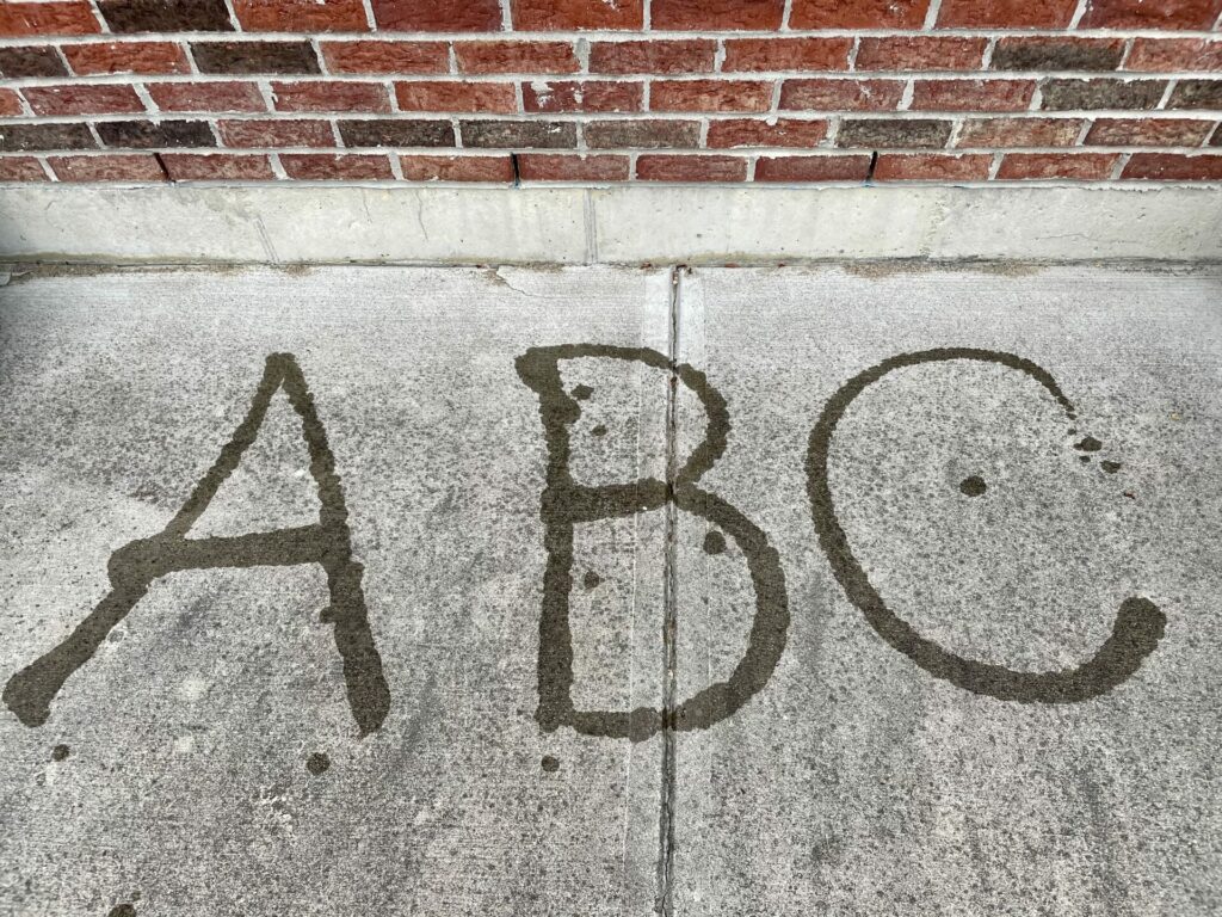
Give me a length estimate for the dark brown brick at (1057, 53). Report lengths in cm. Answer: 20.7 cm
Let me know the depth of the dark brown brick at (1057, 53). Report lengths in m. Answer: 1.503 m
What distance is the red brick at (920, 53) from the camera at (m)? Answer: 1.507 m
